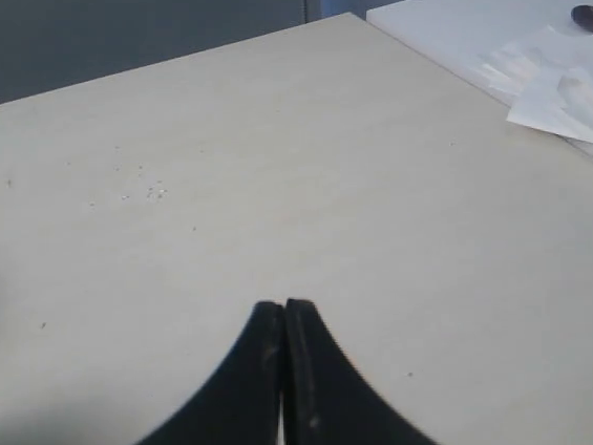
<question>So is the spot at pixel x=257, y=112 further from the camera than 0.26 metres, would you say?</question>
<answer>yes</answer>
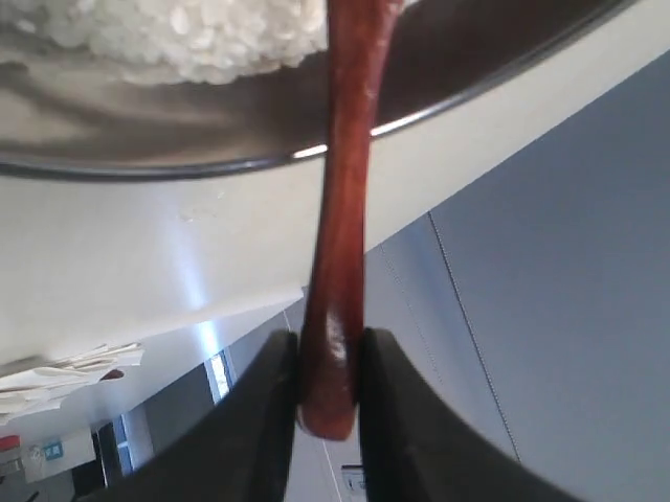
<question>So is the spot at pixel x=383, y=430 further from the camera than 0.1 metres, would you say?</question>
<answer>no</answer>
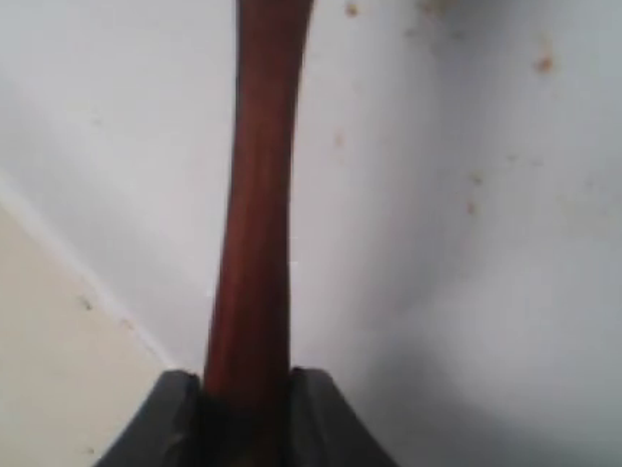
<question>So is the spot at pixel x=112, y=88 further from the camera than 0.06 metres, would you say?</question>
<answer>yes</answer>
